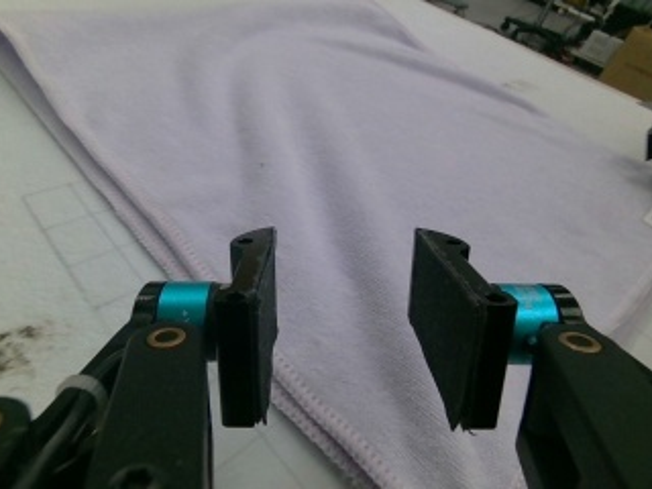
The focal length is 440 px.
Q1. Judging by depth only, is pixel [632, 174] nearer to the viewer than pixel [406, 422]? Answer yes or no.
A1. No.

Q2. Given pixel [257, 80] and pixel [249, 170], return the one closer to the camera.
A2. Pixel [249, 170].

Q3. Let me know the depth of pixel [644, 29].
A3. 2546mm.

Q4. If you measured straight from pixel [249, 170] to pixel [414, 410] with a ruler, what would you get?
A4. 146mm.

